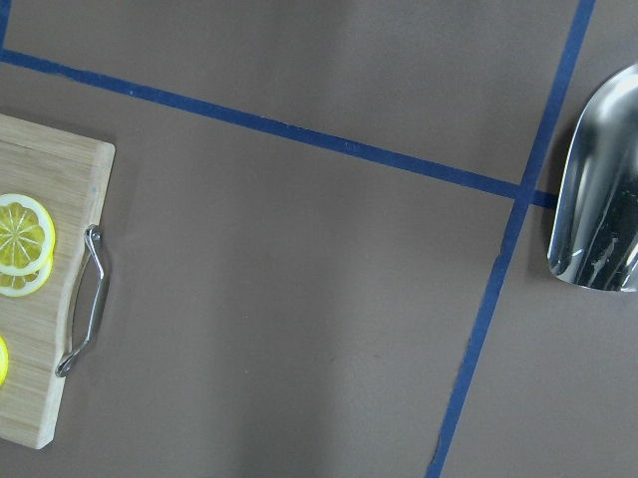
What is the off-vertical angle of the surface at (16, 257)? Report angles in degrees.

approx. 88°

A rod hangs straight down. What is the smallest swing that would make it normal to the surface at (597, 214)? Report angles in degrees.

approx. 16°

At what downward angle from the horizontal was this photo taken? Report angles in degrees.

approx. 82°

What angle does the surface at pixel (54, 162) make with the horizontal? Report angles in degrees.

approx. 3°

